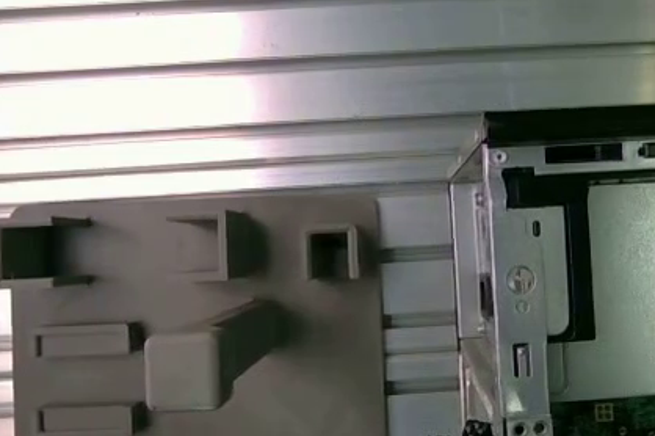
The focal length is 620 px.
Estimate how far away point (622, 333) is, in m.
0.219
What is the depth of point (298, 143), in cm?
37.7
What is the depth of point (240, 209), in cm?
37.2
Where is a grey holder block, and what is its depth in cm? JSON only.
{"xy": [195, 363], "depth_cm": 22.8}
